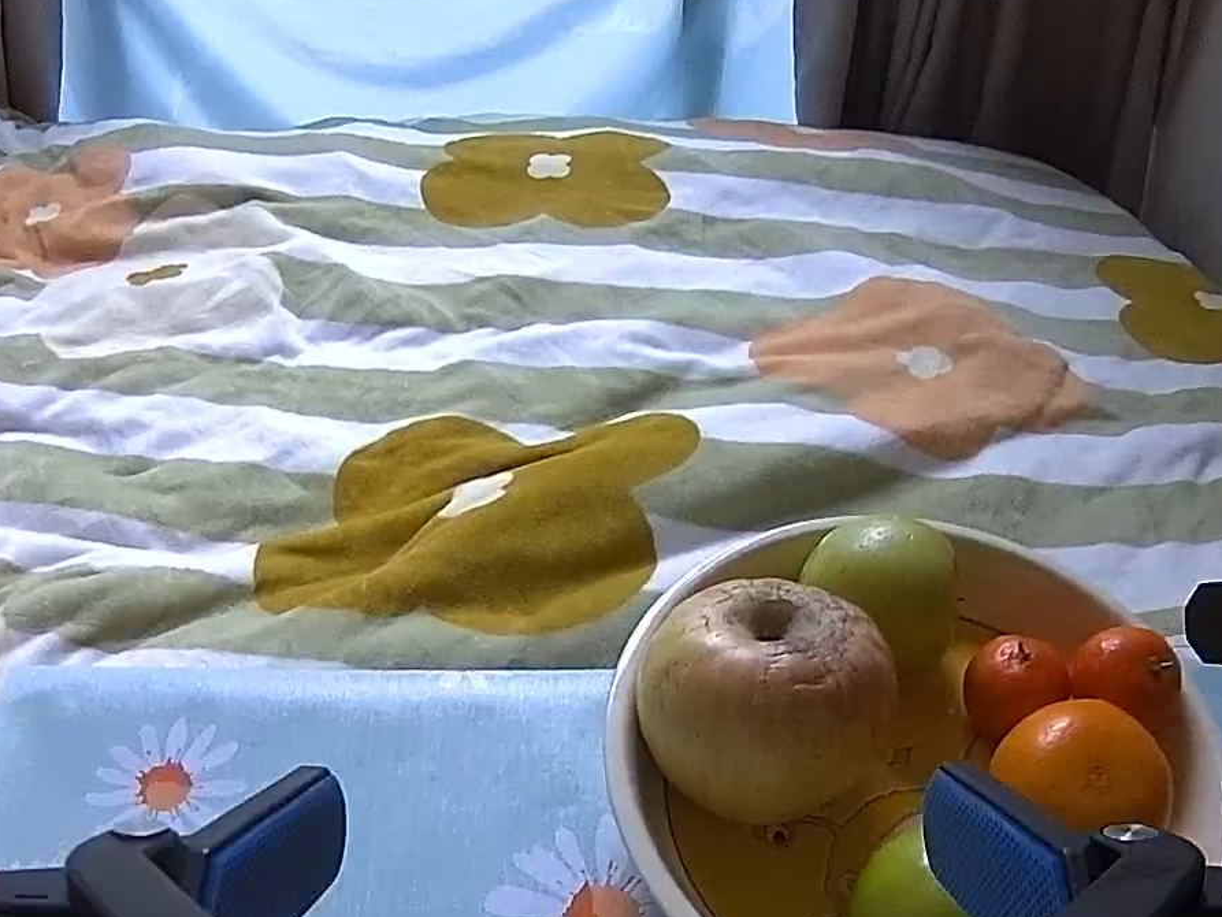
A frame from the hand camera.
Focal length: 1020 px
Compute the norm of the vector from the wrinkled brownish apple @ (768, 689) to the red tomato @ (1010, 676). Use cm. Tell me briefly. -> Close to 10.4 centimetres.
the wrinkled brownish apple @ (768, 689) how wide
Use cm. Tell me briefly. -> Maybe 7.2 centimetres.
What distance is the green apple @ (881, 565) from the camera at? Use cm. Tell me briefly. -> 32.5 centimetres.
